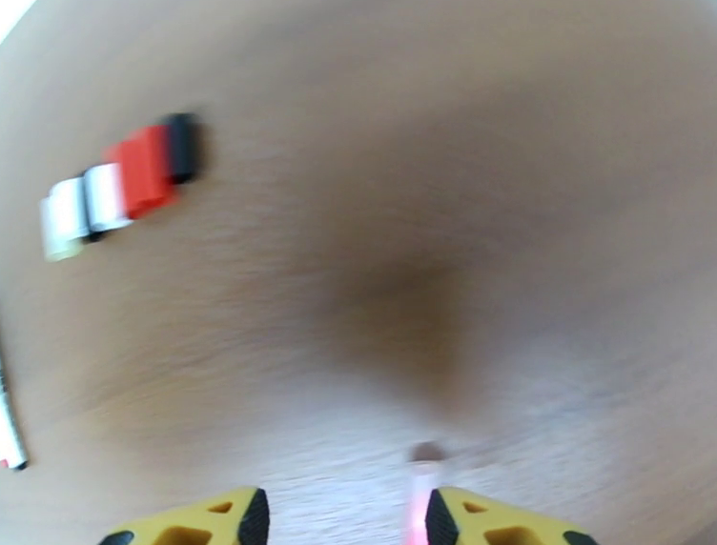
Of the pair the point at (105, 363) and the point at (604, 514), the one farther out is the point at (105, 363).
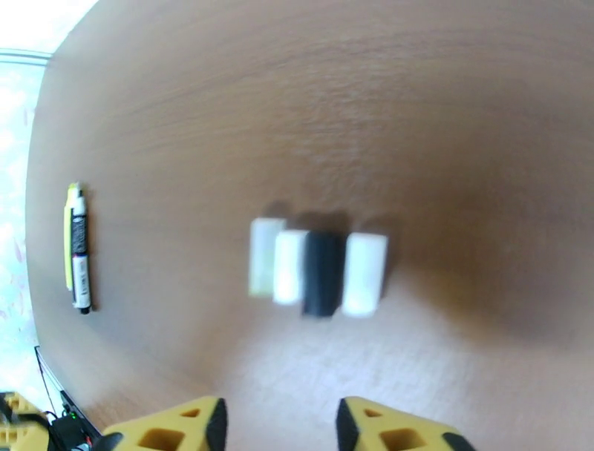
Of the pair the point at (174, 60) and the point at (408, 305), the one farther out is the point at (174, 60).
